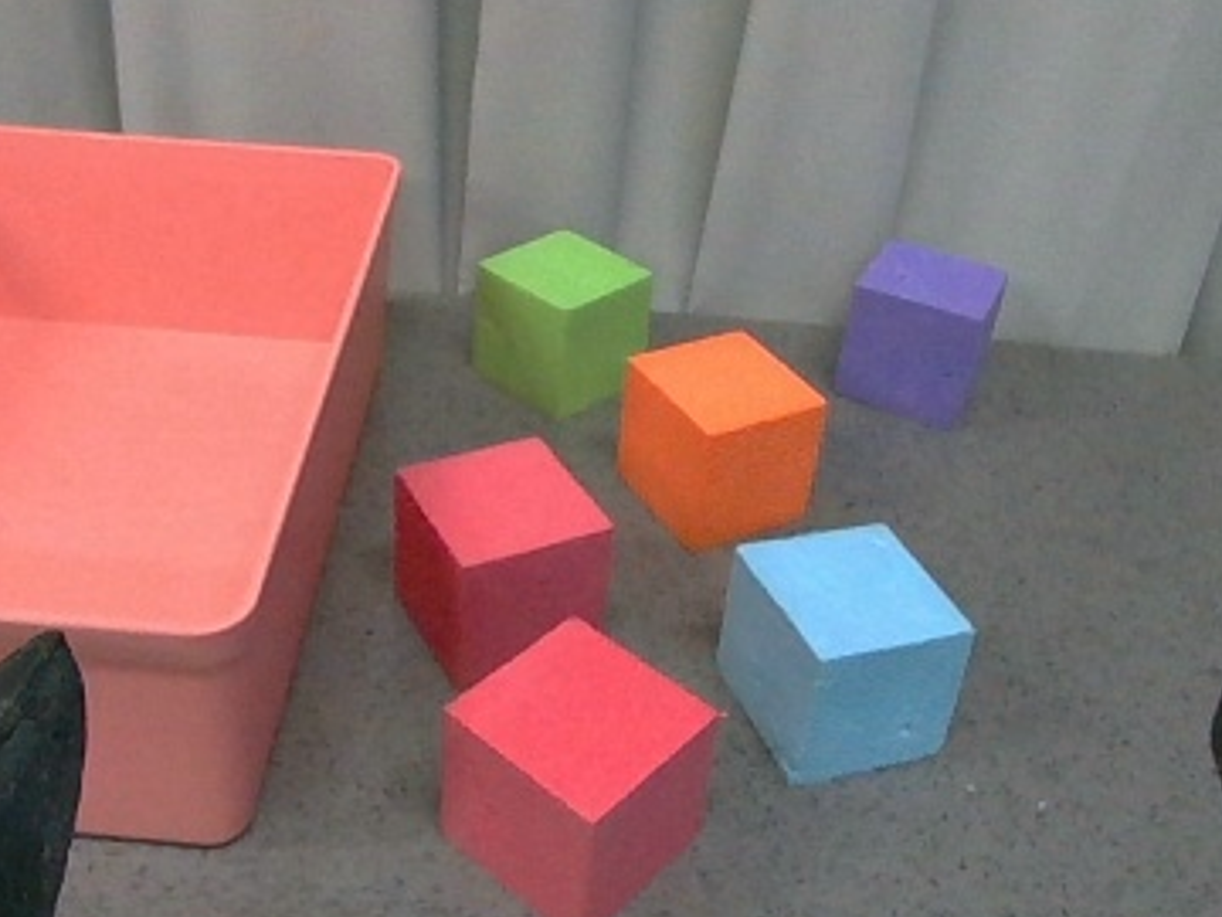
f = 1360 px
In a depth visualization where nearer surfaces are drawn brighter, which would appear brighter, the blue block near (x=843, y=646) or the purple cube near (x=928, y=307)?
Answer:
the blue block
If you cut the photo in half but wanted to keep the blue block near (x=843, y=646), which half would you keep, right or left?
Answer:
right
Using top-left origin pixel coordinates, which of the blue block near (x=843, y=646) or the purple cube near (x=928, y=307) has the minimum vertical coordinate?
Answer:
the purple cube
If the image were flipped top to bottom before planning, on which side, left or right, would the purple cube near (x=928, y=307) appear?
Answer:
right
